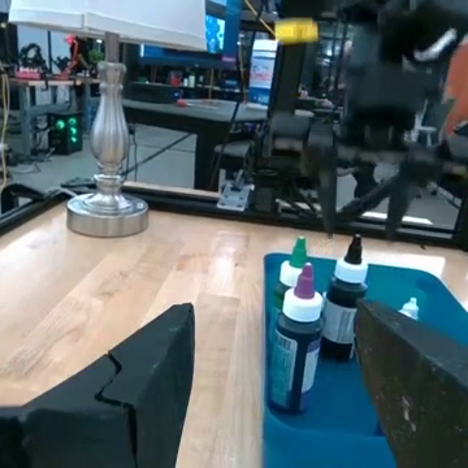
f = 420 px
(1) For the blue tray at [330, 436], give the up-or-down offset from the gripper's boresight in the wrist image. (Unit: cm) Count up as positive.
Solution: -12.8
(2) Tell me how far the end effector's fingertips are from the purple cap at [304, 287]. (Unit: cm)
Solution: 20.3
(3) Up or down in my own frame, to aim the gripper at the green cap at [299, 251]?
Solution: down
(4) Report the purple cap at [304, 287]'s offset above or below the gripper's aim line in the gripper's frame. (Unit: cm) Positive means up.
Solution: -8.3
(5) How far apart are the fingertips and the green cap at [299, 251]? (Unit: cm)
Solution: 24.7
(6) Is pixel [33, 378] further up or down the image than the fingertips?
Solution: down
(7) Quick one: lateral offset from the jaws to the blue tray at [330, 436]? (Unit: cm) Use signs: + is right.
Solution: +4.4
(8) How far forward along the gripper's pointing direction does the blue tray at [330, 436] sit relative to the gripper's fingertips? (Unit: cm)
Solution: 8.5
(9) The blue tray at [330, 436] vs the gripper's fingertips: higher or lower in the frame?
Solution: lower
